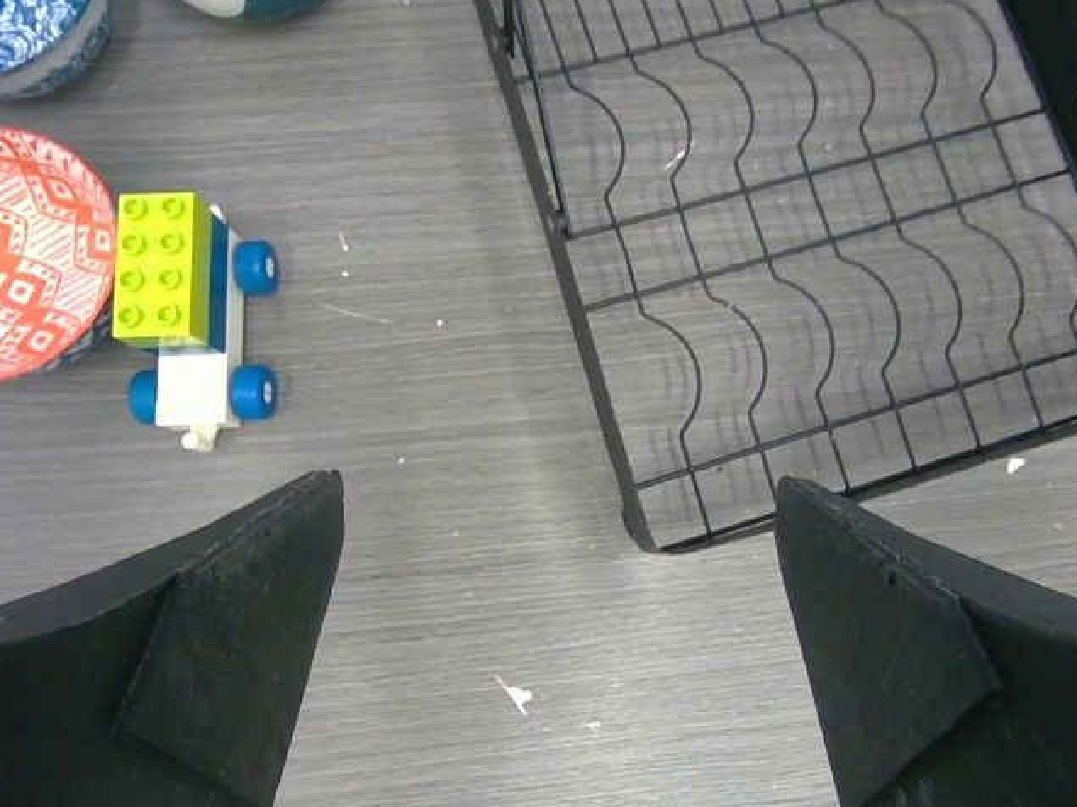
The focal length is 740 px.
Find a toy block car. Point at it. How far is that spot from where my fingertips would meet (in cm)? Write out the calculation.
Where the fingertips would meet: at (557, 492), depth ~ 14.9 cm
Toy block car: at (192, 268), depth ~ 31.0 cm
Forward = object depth - fingertip depth = 31.0 - 14.9 = 16.1 cm
Right of the fingertips ~ -15.8 cm
Down from the fingertips ~ -7.6 cm
Distance = sqrt(forward**2 + right**2 + down**2) = sqrt(16.1**2 + (-15.8)**2 + (-7.6)**2) = 23.8 cm
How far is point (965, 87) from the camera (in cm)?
39.8
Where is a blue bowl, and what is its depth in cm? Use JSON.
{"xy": [2, 44], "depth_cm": 37.6}
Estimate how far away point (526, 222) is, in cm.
38.8
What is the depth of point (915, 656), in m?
0.089
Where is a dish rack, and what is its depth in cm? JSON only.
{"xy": [891, 289], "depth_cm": 38.4}
